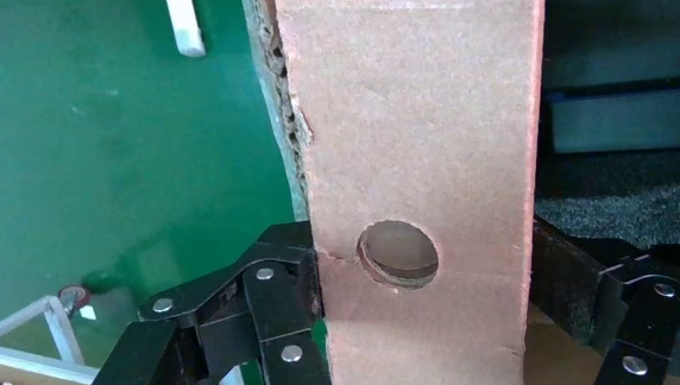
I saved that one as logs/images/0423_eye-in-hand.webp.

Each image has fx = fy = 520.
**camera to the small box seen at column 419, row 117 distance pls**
About 0.12 metres.

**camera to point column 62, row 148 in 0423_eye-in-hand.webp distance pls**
About 1.67 metres.

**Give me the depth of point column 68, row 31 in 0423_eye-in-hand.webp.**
About 1.46 metres.

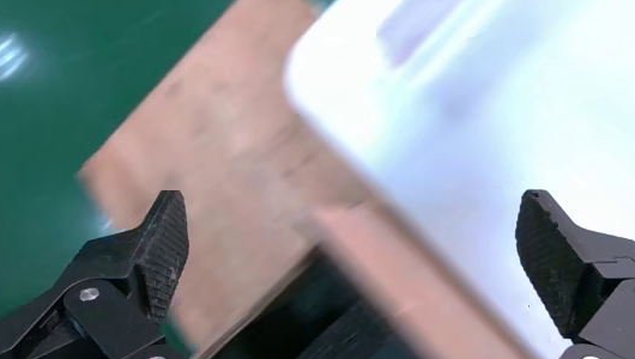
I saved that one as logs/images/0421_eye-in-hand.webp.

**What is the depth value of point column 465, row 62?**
About 0.42 metres.

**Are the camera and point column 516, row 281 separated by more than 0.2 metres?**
Yes.

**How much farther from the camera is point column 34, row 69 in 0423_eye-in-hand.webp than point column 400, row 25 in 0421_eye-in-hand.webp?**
1.20 metres.

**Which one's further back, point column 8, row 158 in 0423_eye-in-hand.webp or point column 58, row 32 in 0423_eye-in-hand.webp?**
Point column 8, row 158 in 0423_eye-in-hand.webp.

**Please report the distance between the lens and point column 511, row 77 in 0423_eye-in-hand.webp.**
About 0.11 metres.

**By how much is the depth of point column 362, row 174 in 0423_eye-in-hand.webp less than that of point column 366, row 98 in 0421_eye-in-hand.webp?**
0.32 metres.

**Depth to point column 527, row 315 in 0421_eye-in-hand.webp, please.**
About 0.41 metres.

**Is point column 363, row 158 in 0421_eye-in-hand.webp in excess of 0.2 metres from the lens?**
Yes.

